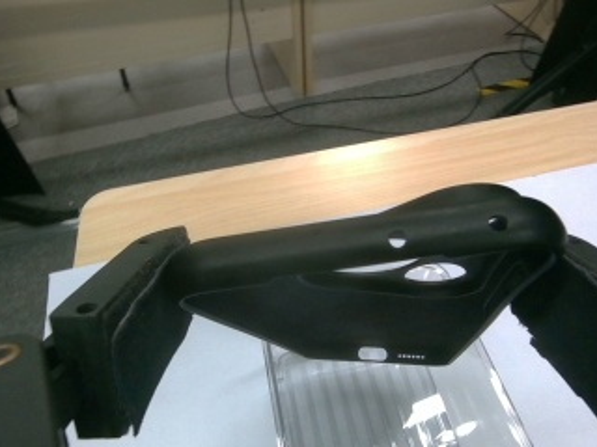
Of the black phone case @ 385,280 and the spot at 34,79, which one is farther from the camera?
spot at 34,79

